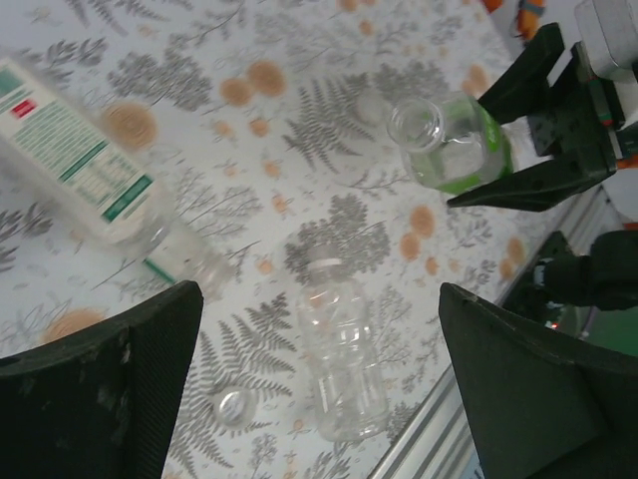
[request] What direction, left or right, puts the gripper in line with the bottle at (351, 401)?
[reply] right
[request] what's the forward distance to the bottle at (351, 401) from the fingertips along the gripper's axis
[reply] ~3.2 centimetres
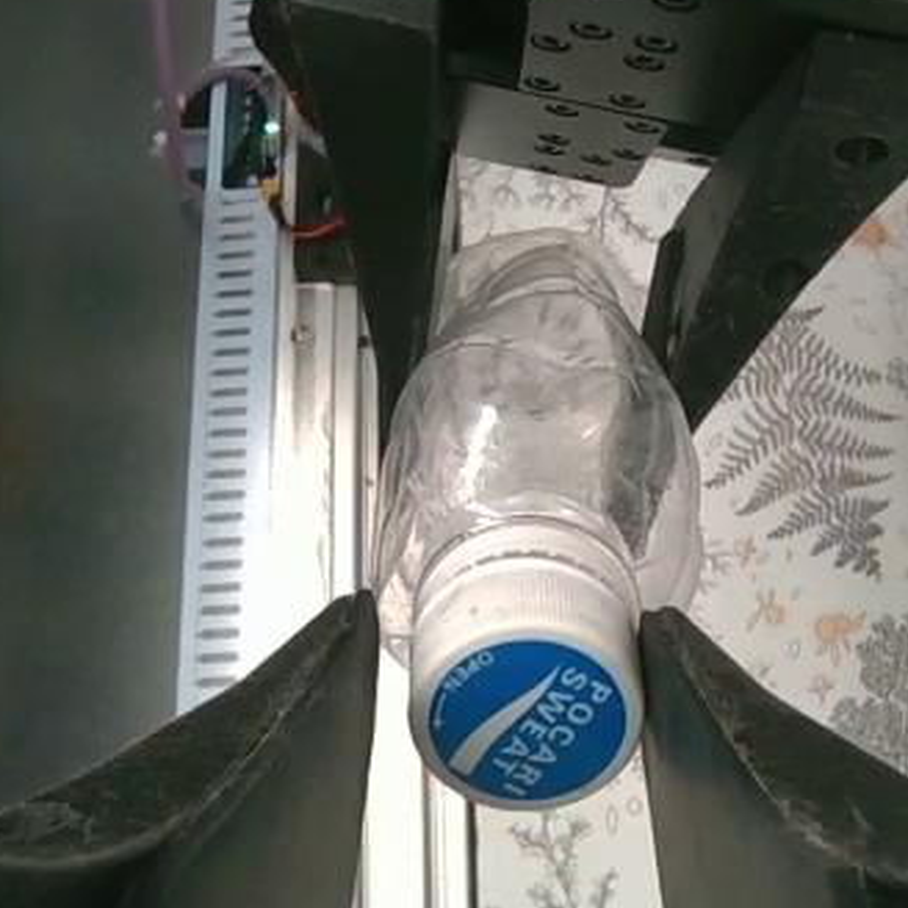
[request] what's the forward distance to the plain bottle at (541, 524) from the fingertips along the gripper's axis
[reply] ~1.0 centimetres
